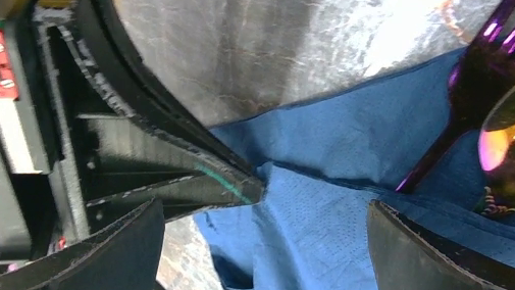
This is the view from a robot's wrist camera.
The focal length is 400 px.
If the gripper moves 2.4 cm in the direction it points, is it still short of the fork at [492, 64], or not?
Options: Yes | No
No
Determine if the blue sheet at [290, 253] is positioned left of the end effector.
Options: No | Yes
No
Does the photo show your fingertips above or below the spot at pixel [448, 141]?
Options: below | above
below
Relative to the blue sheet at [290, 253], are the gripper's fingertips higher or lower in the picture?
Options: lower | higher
higher
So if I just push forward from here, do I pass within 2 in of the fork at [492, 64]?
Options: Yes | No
No
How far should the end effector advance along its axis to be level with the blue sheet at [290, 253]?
0.9 cm
